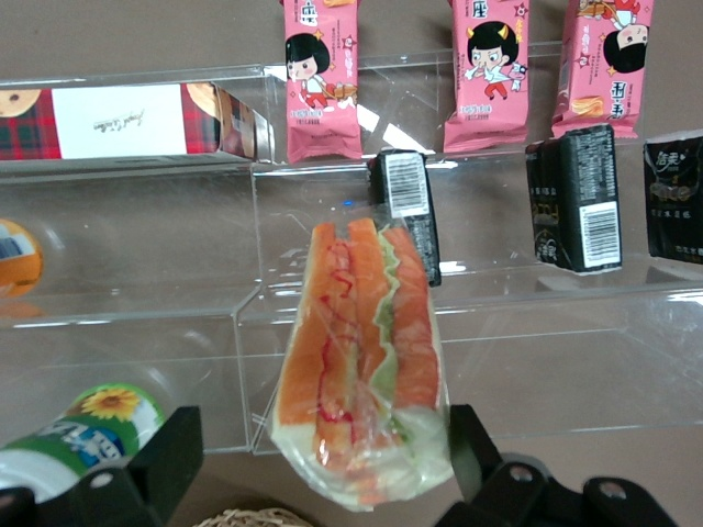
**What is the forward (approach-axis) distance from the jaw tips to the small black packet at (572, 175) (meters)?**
approximately 0.071 meters

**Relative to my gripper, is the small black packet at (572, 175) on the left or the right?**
right

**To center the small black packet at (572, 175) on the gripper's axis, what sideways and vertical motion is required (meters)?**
right 0.119 meters; up 0.090 meters

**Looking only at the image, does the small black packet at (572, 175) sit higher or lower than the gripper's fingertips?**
higher

